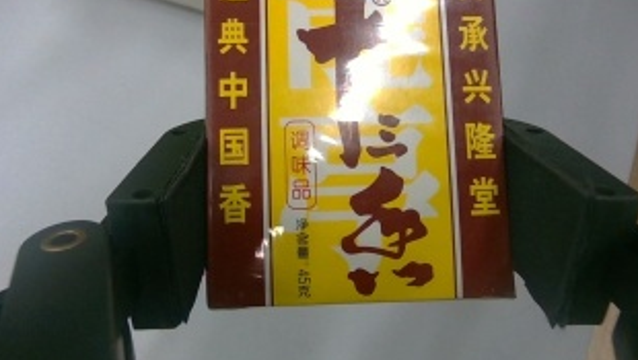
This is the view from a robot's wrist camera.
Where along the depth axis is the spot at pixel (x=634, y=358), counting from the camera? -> 2.4in
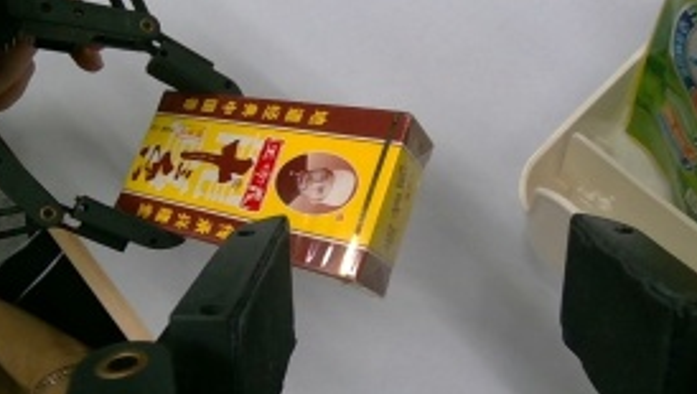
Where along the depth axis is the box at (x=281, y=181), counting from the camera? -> 7.7in
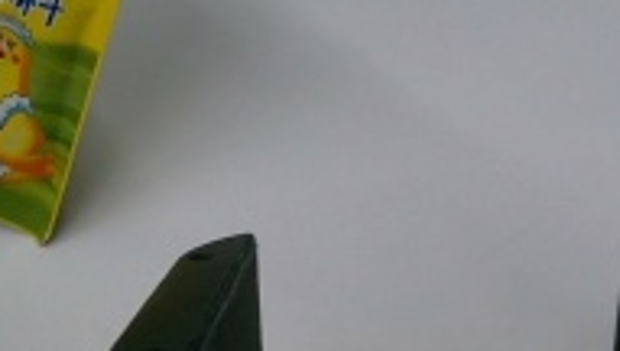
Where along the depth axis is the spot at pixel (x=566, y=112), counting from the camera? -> 13.6in
